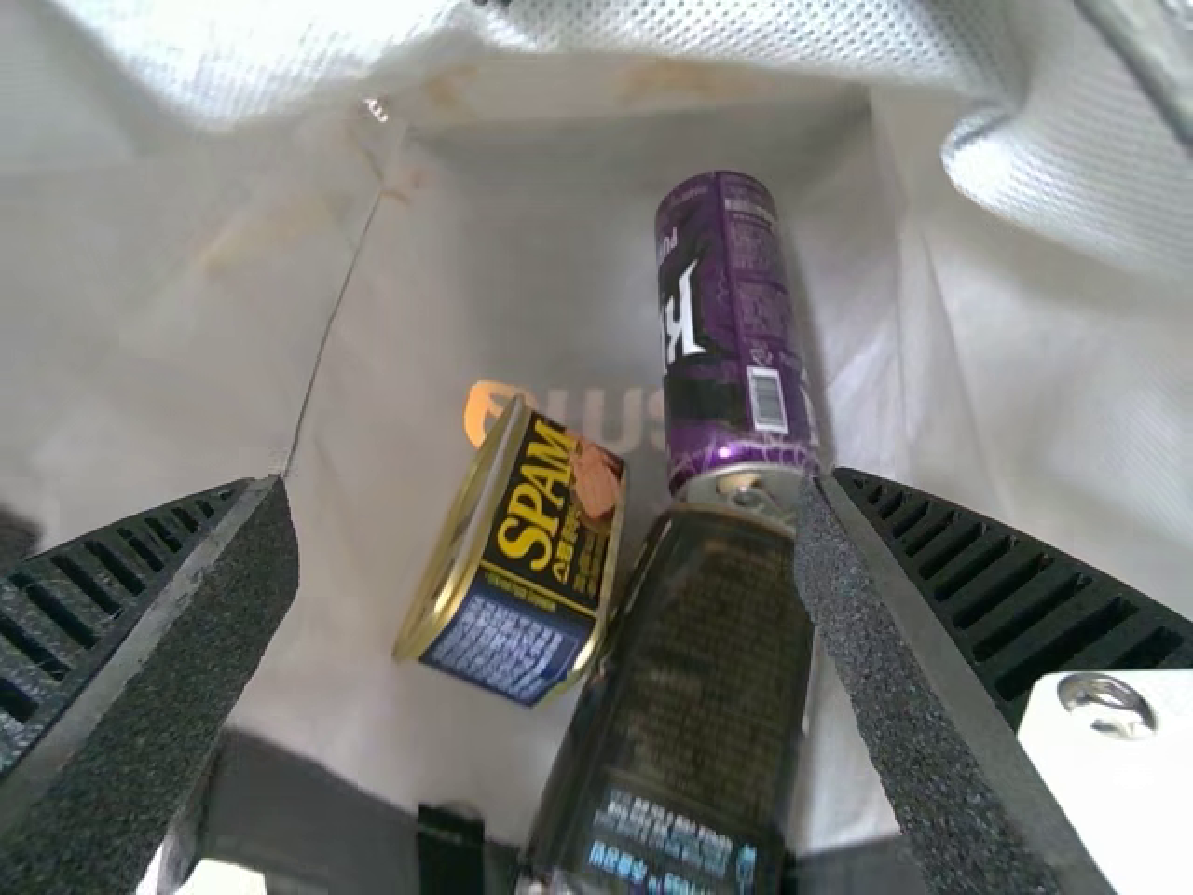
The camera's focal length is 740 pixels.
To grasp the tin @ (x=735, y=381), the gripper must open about 0.051 m.
